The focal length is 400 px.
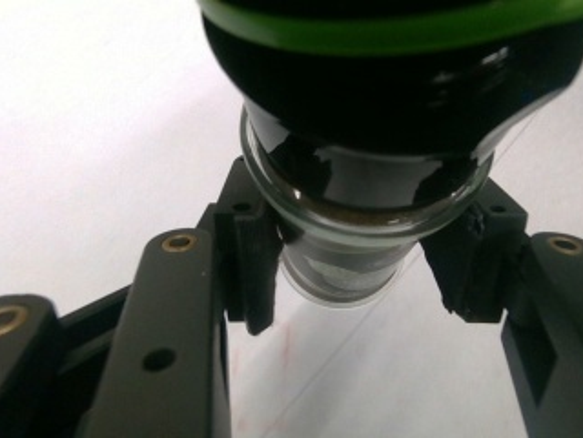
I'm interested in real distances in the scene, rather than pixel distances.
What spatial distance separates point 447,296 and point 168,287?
65mm

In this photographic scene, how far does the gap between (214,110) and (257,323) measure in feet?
0.566

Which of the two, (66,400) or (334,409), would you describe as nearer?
(66,400)

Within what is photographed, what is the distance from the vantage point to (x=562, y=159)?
221 mm

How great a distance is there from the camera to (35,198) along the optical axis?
0.214m

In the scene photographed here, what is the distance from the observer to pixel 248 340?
0.601 ft

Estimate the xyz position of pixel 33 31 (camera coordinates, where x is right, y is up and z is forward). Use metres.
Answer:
(-0.161, 0.117, 0.261)

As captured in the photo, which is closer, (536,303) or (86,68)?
(536,303)

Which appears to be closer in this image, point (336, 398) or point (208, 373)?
point (208, 373)

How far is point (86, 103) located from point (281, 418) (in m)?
0.203

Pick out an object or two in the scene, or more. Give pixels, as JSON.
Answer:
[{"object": "glass jar", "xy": [348, 229]}]

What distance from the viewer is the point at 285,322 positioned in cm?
18.6

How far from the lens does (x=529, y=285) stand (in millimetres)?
71

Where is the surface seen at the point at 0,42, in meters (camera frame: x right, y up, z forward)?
(-0.177, 0.108, 0.257)

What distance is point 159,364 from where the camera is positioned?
5.6cm

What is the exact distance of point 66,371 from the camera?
2.59 inches

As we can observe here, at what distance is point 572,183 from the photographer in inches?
8.45
